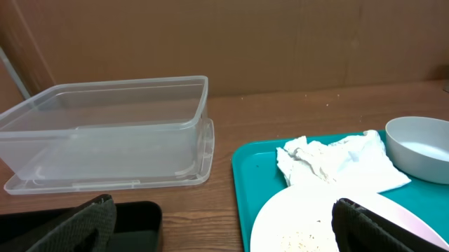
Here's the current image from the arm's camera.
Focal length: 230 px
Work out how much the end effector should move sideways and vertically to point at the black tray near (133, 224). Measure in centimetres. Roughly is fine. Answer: Left by 11 centimeters, down by 15 centimeters.
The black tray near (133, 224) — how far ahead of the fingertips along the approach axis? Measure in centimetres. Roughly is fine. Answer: 12 centimeters.
